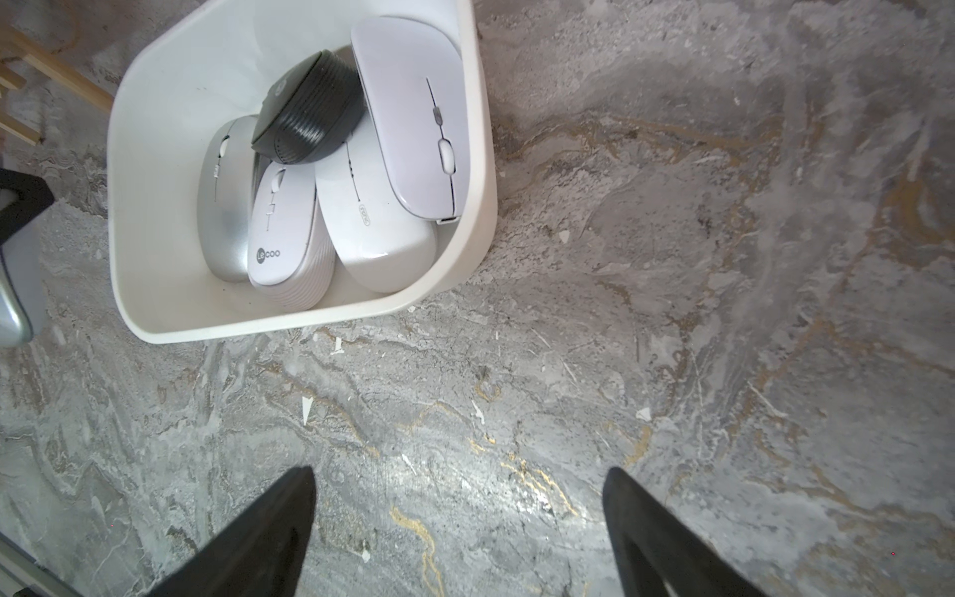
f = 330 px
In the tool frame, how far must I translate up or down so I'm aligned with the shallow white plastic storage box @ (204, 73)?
11.0 centimeters up
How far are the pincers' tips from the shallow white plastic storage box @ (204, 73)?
about 26.5 centimeters
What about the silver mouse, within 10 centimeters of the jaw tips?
no
